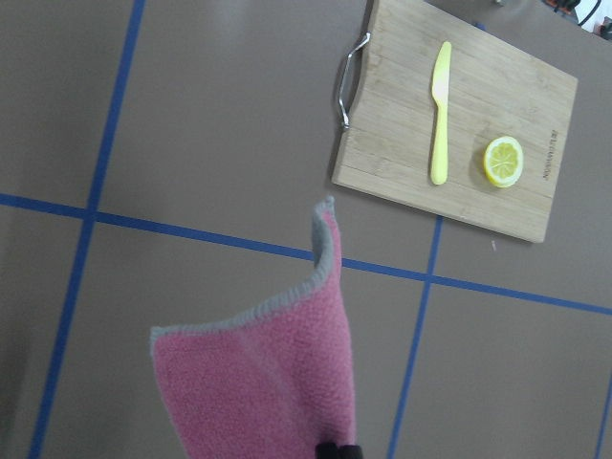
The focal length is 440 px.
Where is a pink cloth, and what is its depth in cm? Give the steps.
Position in the image: (255, 384)
Edge pixels: (152, 345), (347, 325)
Size in pixels = sqrt((347 - 152)^2 + (345 - 325)^2) = 196 px
Physical size ≈ 7.6 cm
Depth = focal length * physical size / size in pixels = 440 * 7.6 / 196 = 17.1 cm
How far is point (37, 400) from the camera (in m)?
0.416
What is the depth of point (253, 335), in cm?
15.5
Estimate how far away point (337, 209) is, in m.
0.519
